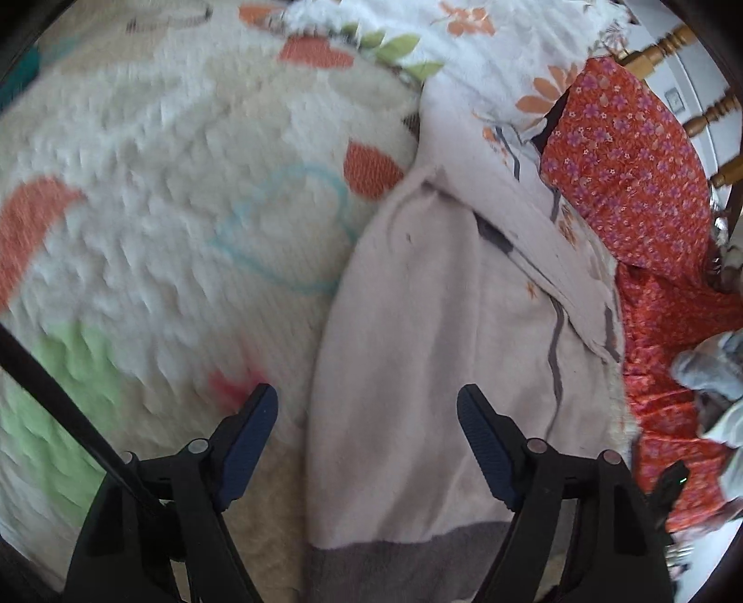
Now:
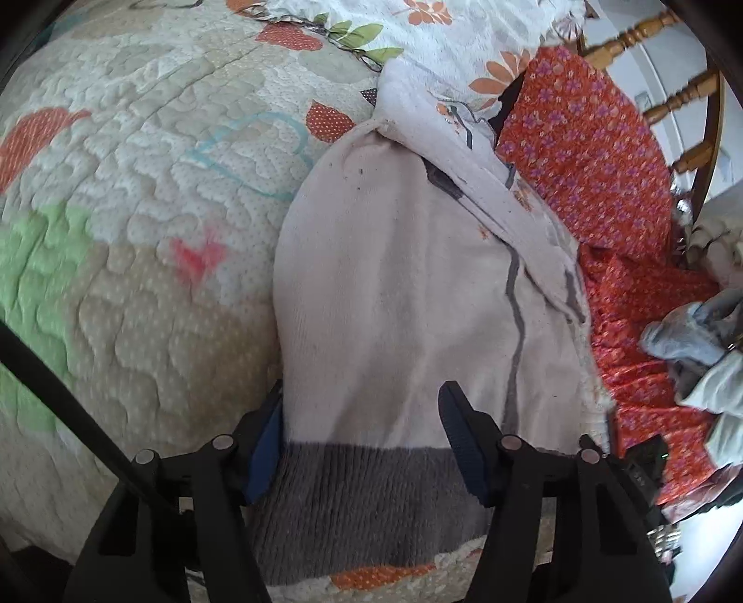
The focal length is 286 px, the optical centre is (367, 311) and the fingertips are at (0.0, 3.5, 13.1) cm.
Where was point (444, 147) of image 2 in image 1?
[494, 192]
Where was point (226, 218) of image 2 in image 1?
[263, 333]
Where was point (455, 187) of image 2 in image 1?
[506, 241]
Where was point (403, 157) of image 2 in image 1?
[453, 211]
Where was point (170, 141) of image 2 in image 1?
[185, 225]
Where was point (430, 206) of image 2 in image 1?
[480, 271]
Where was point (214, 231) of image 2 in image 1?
[253, 352]
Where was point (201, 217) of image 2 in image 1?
[236, 335]
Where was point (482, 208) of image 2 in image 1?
[531, 261]
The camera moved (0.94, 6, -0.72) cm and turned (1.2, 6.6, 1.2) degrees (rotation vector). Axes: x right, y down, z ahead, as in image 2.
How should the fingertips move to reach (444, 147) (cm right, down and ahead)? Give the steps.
Same point in image 1: (494, 192)
Lens distortion: too large to triangulate
Estimated depth ≈ 26.7 cm
Right of the camera ≈ 8.3 cm
Down from the camera ≈ -17.8 cm
Offset = (right, down, depth) - fingertips = (8.3, -17.8, 26.7) - (0.0, 3.5, 13.1) = (8.3, -21.3, 13.6) cm
Would closing now pinch that exact spot? no
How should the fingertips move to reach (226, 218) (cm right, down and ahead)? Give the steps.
Same point in image 1: (263, 333)
Lens distortion: too large to triangulate
Estimated depth ≈ 12.4 cm
Right of the camera ≈ -7.0 cm
Down from the camera ≈ -4.6 cm
Offset = (right, down, depth) - fingertips = (-7.0, -4.6, 12.4) - (0.0, 3.5, 13.1) = (-7.0, -8.1, -0.7) cm
Would closing now pinch that exact spot? no
